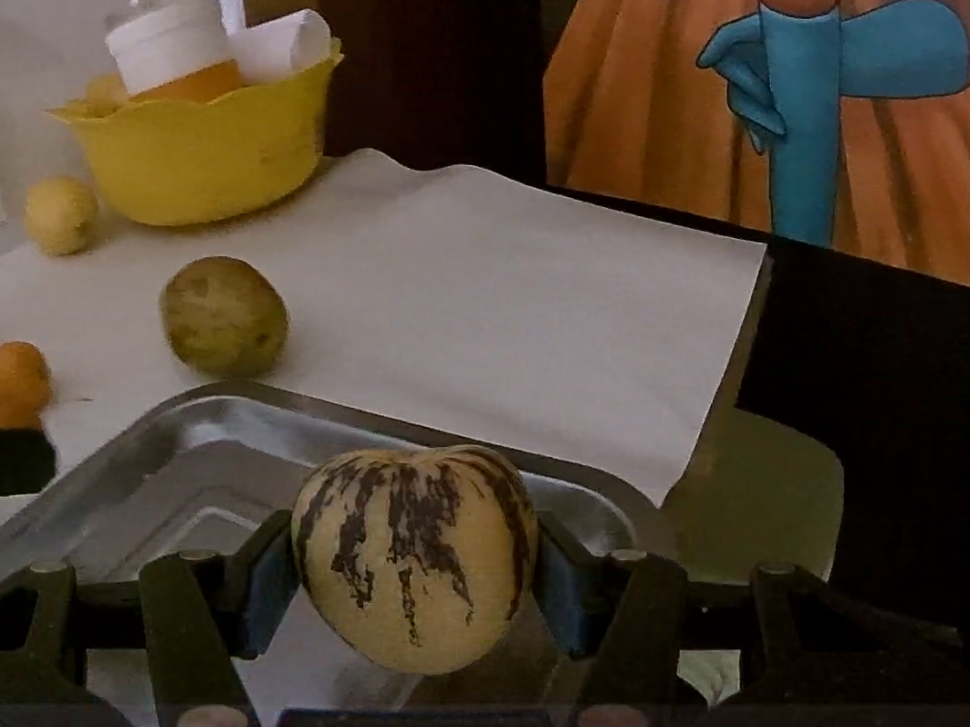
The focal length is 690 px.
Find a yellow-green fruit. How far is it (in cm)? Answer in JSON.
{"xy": [413, 551], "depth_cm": 11.3}
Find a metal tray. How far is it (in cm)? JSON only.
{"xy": [201, 472], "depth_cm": 24.5}
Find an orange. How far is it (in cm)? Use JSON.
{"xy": [13, 369], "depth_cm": 27.4}
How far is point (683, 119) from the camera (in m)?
0.578
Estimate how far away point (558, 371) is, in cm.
28.6
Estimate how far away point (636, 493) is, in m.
0.197
